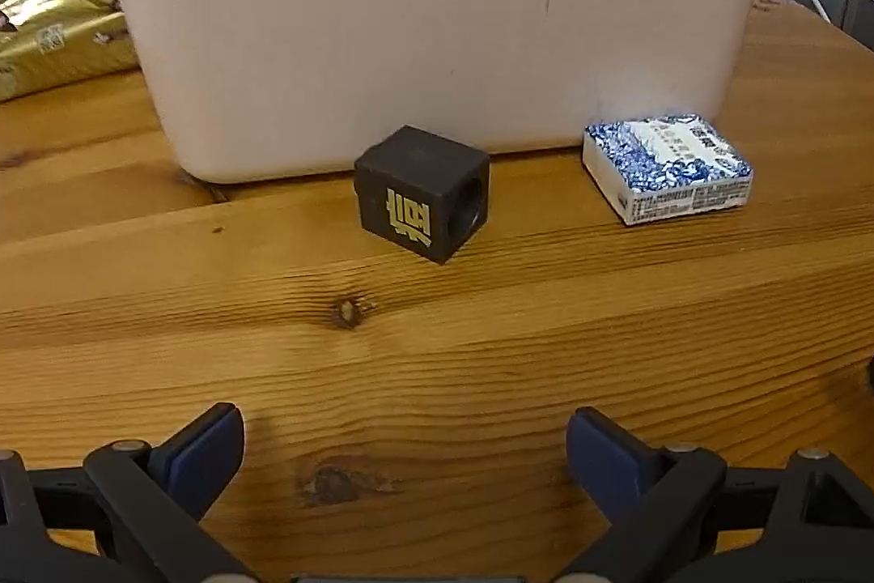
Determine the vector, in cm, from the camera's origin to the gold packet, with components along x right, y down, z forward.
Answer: (-25.8, -15.7, 35.0)
